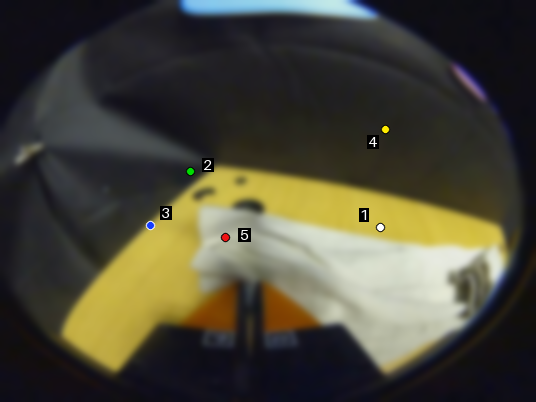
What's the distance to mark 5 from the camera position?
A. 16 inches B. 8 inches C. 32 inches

B

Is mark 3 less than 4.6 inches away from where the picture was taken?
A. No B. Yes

A

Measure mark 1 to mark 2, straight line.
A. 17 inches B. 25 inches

A

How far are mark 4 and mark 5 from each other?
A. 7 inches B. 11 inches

B

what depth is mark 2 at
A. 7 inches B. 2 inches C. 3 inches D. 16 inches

D

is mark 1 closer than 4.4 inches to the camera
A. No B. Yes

A

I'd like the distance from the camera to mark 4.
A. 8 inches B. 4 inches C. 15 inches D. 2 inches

A

